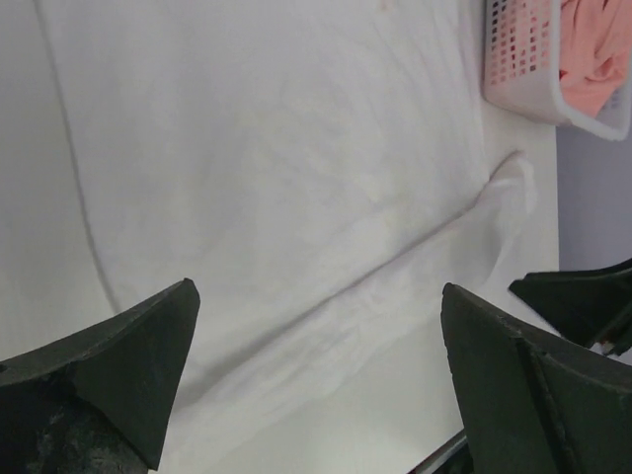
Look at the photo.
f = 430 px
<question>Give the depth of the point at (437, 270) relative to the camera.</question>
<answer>484 mm</answer>
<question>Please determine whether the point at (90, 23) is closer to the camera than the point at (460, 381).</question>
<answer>No</answer>
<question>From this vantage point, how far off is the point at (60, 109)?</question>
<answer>246 mm</answer>
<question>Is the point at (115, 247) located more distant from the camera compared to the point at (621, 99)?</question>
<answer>No</answer>
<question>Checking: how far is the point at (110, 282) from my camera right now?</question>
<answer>267 mm</answer>
